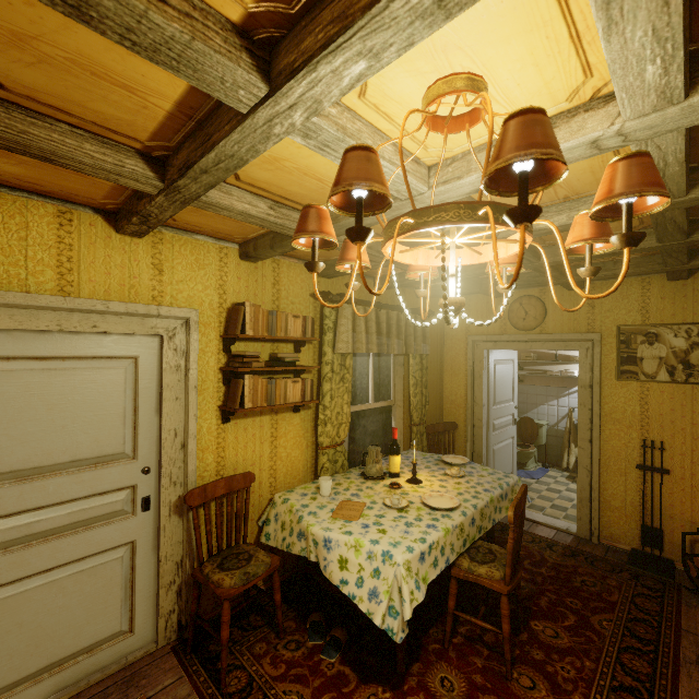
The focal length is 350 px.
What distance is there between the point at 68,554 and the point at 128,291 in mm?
1635

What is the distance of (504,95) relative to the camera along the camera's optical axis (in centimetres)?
116

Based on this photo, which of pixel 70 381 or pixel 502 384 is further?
pixel 502 384

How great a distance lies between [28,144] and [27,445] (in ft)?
5.21

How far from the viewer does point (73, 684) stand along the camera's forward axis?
2117mm

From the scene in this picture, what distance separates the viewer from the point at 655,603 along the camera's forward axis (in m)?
2.91

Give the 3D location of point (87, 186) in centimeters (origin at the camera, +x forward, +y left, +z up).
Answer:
(185, 138, 86)

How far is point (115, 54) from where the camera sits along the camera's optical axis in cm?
102

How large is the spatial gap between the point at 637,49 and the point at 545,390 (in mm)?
6702

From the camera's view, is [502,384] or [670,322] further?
[502,384]

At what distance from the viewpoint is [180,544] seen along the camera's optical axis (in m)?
2.51

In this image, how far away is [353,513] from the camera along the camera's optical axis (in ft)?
8.43

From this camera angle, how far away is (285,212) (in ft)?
6.79

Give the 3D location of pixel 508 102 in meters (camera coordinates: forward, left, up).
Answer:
(1.19, -0.54, 0.84)

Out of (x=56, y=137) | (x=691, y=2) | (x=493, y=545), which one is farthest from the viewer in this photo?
(x=493, y=545)

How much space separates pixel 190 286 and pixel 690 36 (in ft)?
8.71

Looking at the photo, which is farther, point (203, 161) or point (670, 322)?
point (670, 322)

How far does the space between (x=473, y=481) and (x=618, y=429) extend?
6.00ft

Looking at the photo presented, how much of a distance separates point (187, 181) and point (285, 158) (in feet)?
1.45

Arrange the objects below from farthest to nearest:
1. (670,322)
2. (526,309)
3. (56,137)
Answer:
(526,309), (670,322), (56,137)

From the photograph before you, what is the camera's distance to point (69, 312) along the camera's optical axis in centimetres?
205

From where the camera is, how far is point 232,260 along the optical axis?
2779mm

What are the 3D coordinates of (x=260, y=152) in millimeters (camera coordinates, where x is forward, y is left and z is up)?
(1290, 329, 728)
